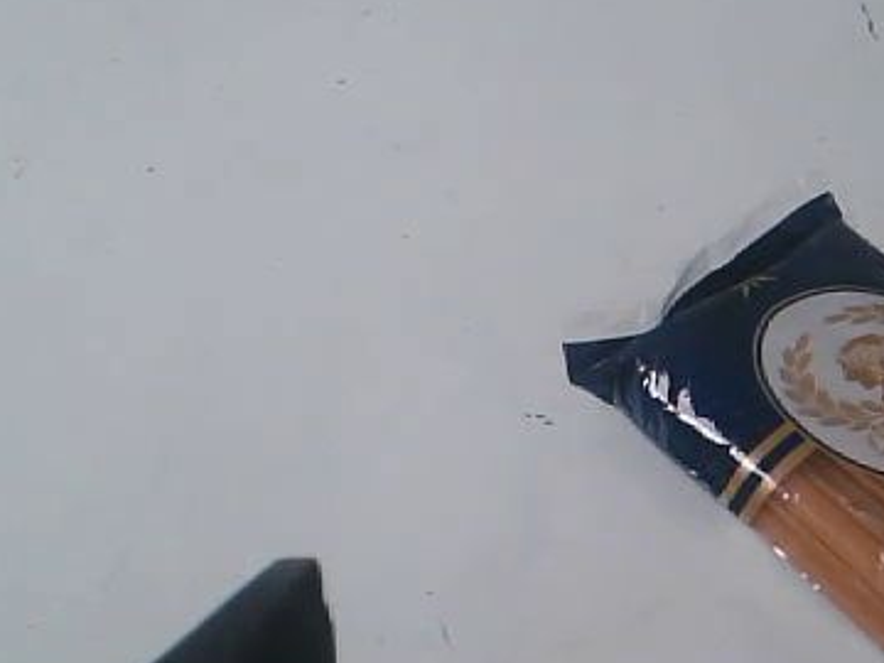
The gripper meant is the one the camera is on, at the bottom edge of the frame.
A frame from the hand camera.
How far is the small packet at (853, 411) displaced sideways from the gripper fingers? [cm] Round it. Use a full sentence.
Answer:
The side-to-side move that centers the gripper on the small packet at (853, 411) is 5 centimetres to the right.
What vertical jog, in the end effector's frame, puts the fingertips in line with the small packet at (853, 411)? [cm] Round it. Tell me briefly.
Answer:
It's 5 centimetres down.
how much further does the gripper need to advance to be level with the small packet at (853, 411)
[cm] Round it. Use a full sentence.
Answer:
Projected onto the approach axis, the distance from the fingertips to the small packet at (853, 411) comes to 15 centimetres.
